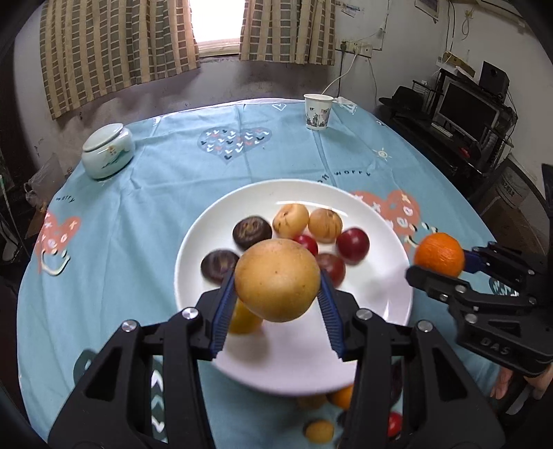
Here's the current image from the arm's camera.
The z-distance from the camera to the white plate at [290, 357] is 17 cm.
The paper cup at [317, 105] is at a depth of 43 cm.
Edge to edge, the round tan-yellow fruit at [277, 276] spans 4 cm.
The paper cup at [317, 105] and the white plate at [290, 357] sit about 48 cm from each other.
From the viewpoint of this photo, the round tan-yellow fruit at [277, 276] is 10 cm away.
